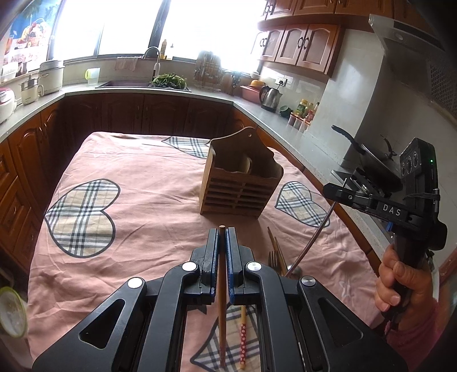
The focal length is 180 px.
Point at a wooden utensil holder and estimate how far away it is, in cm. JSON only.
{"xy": [240, 183], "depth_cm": 33.5}
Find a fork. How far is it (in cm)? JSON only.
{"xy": [273, 257], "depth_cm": 31.7}
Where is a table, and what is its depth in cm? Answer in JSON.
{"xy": [143, 223], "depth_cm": 30.4}
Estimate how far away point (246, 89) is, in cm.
160.0
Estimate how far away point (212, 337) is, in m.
0.183
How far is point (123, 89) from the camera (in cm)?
100.3
